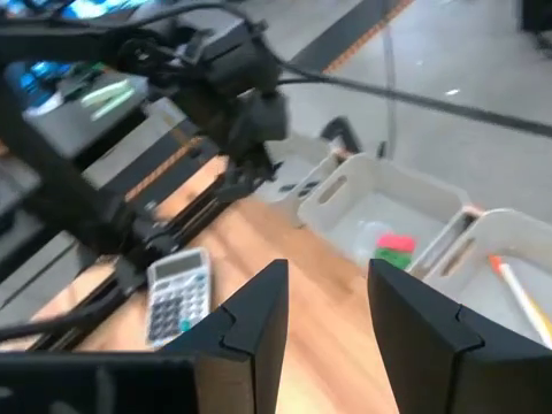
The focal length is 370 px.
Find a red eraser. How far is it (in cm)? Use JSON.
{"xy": [401, 243], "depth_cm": 51.8}
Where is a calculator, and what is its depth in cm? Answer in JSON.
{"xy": [179, 276], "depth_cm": 63.1}
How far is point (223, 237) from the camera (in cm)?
69.7
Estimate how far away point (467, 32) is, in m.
2.279
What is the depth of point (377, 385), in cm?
42.2
